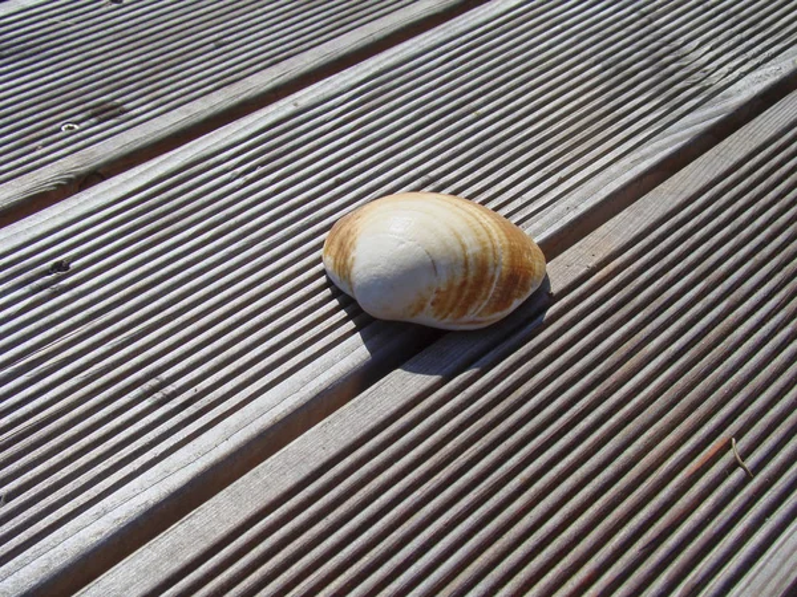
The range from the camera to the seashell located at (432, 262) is 44 cm.
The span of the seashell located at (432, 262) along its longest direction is 9 cm.
